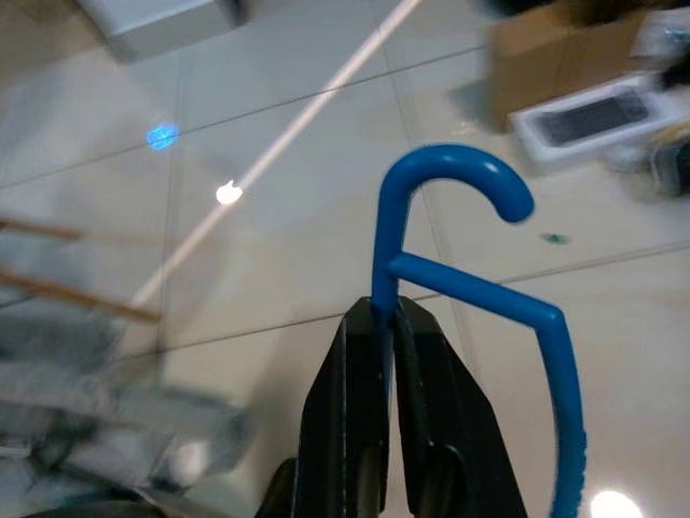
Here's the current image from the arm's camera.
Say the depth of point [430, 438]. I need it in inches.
About 2.6 inches

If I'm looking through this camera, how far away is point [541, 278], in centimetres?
About 71.1 centimetres

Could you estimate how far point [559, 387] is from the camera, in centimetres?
About 8.9 centimetres

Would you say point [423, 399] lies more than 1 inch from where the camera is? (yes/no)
Yes

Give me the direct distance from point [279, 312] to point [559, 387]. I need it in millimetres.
About 755 millimetres

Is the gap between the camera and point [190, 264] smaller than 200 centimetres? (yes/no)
Yes

